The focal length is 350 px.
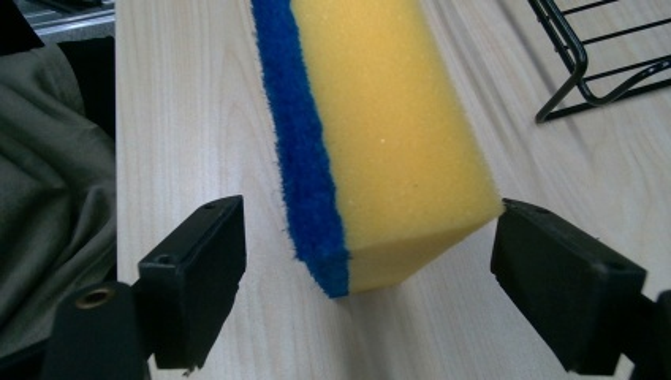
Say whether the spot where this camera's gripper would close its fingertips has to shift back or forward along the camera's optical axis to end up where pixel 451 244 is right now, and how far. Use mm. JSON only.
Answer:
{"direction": "back", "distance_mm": 44}

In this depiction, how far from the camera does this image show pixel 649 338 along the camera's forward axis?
6.1cm

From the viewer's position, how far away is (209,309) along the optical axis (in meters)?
0.07

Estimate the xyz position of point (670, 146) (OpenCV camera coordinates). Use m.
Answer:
(0.167, -0.022, 0.171)

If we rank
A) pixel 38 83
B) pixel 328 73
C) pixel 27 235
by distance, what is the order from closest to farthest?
pixel 328 73 → pixel 27 235 → pixel 38 83

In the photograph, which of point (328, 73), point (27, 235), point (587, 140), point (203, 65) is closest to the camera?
point (328, 73)

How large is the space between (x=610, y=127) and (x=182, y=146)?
0.23m

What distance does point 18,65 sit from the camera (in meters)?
0.29

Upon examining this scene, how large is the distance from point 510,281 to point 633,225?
115 mm

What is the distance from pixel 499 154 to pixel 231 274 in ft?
0.48

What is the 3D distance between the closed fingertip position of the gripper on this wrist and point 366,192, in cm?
5.7

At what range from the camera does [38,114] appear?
266mm

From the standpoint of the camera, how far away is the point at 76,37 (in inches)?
43.27

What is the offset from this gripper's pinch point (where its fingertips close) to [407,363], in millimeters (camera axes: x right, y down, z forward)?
(22, 68, 34)

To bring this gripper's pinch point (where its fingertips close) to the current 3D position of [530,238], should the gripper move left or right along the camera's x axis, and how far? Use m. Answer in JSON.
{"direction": "right", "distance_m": 0.038}

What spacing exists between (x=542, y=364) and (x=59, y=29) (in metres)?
1.51

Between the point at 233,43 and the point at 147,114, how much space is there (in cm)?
6.6

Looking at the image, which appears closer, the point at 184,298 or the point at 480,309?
the point at 184,298

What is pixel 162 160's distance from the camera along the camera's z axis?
18.6 centimetres

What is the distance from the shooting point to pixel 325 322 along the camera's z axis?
6.05 inches

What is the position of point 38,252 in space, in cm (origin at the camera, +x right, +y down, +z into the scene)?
(-21.2, 4.5, 24.4)

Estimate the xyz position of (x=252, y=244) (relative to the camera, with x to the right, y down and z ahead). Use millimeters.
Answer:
(-40, 27, 168)

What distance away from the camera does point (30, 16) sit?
1.13 meters

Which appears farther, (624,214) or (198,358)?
(624,214)

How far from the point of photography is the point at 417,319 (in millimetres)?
152

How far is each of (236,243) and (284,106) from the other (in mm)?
43

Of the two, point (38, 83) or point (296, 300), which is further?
point (38, 83)
